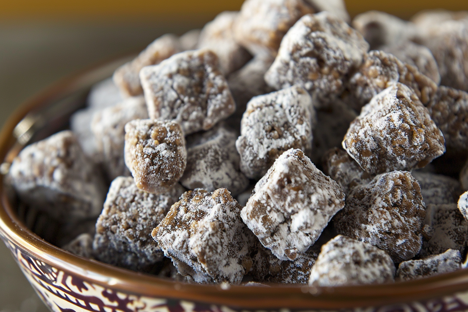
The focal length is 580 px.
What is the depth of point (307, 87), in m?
0.168
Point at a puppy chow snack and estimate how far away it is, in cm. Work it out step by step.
Location: (292, 206)
Opposite edges: (270, 250), (312, 163)
Apparent span = √((312 - 270)² + (250 - 163)²) = 97 px
True span ≈ 2.3 cm
Distance from the camera = focal length · true span / apparent span = 580 · 2.3 / 97 = 13.8 cm
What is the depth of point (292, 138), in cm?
15.6
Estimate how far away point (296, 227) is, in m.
0.138
